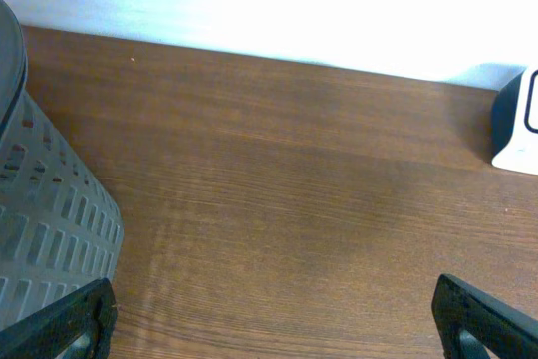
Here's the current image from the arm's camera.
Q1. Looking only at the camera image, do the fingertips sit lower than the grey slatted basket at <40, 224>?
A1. Yes.

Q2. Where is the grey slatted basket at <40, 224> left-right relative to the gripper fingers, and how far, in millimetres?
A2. Around 163 millimetres left.

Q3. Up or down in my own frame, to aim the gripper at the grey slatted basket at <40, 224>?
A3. Move the gripper down.

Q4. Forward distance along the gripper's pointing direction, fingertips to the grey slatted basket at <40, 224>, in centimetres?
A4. The grey slatted basket at <40, 224>: 11.4 centimetres.

